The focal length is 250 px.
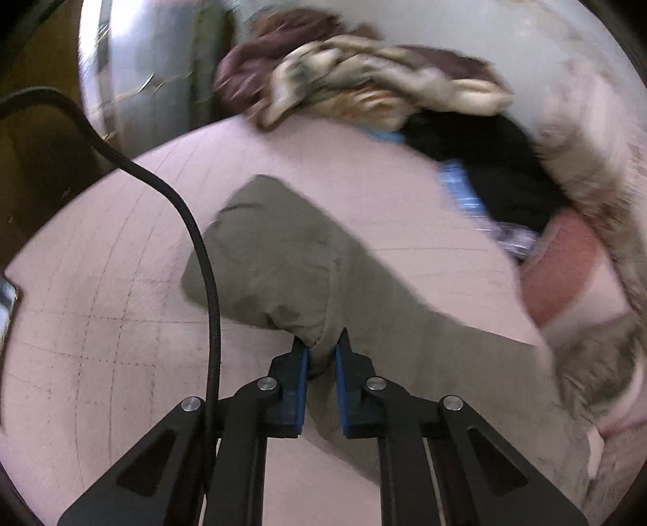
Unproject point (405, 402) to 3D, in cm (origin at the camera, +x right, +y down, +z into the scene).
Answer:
(2.6, 4.1, 6.7)

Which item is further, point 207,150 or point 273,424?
point 207,150

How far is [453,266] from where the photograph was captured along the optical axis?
284 mm

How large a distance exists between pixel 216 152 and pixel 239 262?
21.7 centimetres

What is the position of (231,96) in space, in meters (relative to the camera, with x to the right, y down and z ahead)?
(-0.135, -0.256, 0.284)

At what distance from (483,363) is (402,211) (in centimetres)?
21.4

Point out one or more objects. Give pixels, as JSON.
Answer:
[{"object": "black cable", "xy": [203, 258]}]

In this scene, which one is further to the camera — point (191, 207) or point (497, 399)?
point (191, 207)

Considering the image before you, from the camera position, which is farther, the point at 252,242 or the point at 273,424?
the point at 252,242

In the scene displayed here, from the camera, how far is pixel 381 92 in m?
0.32

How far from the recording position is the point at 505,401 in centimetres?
12.9

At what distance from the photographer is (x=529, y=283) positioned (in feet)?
1.15

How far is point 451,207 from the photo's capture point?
0.34 metres

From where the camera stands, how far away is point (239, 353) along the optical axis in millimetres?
165

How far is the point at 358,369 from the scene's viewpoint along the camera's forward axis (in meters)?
0.09

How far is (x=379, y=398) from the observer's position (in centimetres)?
7.0

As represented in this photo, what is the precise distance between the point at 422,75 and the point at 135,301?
456 millimetres

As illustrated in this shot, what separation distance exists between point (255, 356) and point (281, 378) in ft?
0.30
